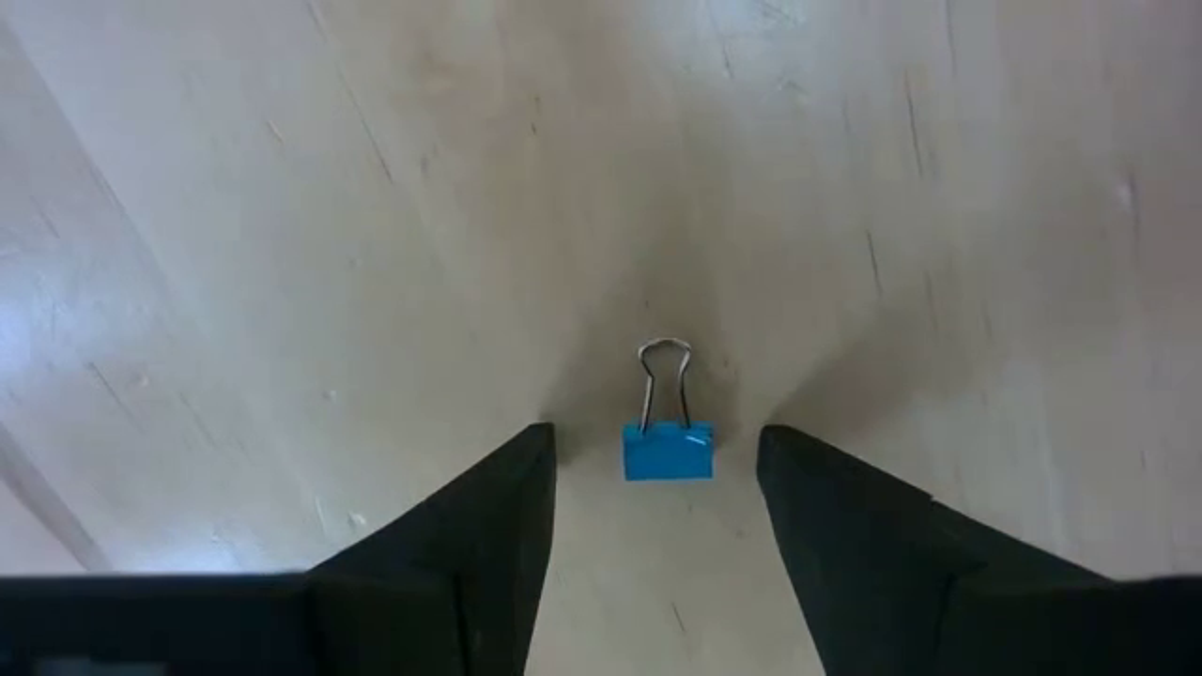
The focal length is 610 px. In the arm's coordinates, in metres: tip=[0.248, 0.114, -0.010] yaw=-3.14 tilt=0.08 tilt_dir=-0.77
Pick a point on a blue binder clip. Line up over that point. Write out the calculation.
Blue binder clip: at (669, 447)
Going straight down, the gripper lands at: (662, 450)
Offset right in the image ≈ 0.001 m
Offset up in the image ≈ 0.001 m
Image right, in the arm's axes = (cos(yaw), sin(yaw)) = (cos(-3.14), sin(-3.14)) = (-1.000, -0.002)
Image up, in the arm's axes = (-sin(yaw), cos(yaw)) = (0.002, -1.000)
Move = offset right × image right + offset up × image up = 0.001 × (-1.000, -0.002) + 0.001 × (0.002, -1.000) = (-0.001, -0.001) m
Goal = tip + move = (0.248, 0.114) + (-0.001, -0.001) = (0.247, 0.113) m
Distance to move = √((-0.001)² + (-0.001)²) = 0.001 m
Lined up before the move (within 0.02 m)? 0.001 < 0.02, so yes
